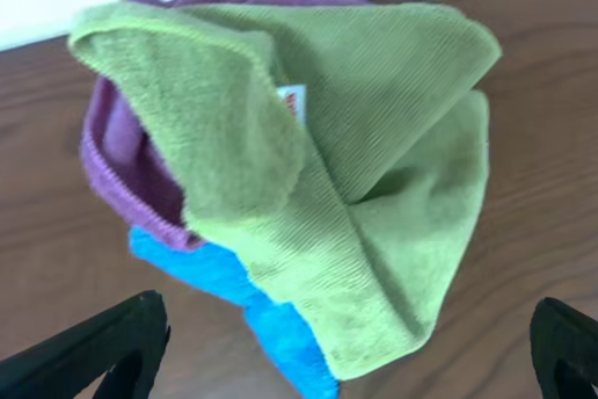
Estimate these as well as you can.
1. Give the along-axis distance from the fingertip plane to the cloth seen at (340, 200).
8.3cm
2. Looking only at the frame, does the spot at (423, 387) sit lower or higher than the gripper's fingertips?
lower
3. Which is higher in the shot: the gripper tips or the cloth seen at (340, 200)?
the cloth seen at (340, 200)
